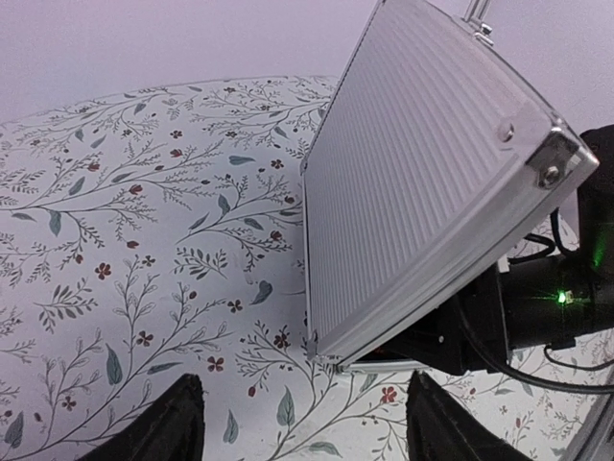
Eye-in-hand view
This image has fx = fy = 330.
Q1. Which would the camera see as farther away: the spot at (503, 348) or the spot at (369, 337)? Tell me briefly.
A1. The spot at (369, 337), it's more distant.

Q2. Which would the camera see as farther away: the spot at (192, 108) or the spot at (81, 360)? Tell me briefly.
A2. The spot at (192, 108), it's more distant.

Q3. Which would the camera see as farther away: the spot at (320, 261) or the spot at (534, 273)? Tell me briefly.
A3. The spot at (320, 261), it's more distant.

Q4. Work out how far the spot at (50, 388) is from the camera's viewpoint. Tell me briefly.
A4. About 18.5 centimetres.

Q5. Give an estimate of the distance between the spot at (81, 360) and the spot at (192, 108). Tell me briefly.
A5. That's roughly 36.9 centimetres.

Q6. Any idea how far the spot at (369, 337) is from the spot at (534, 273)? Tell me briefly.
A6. Best guess: 10.7 centimetres.

